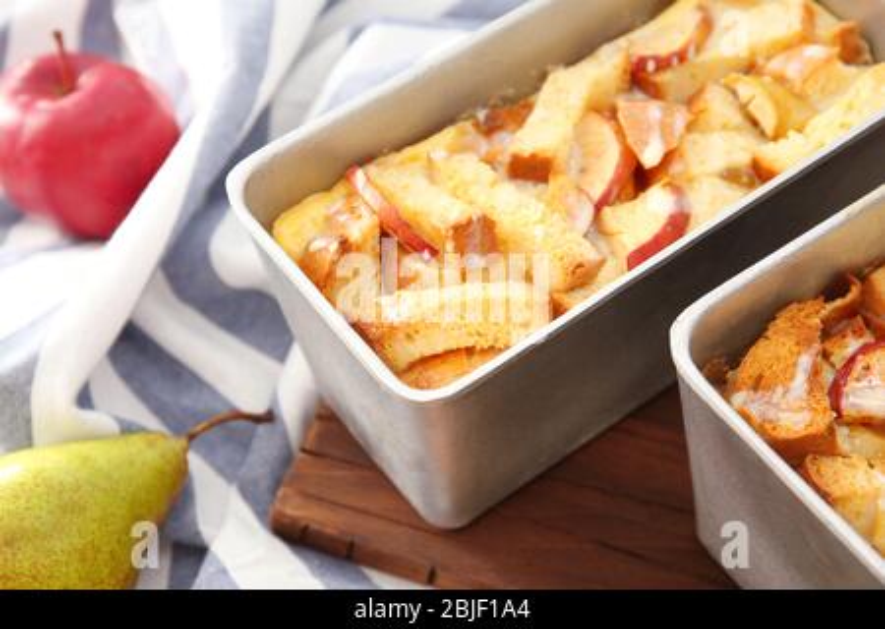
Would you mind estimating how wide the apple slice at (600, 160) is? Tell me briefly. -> 0.9 inches or so.
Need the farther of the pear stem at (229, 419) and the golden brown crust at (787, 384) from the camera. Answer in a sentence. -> The pear stem is further away.
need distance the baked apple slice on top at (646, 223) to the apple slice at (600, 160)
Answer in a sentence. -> My estimate is 1.4 inches.
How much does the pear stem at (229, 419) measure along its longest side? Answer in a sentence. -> It's 1.3 inches long.
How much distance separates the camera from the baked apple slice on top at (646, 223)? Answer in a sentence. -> It's roughly 26.5 inches from the lens.
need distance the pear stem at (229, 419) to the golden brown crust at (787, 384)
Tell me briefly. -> About 8.9 inches, straight-line.
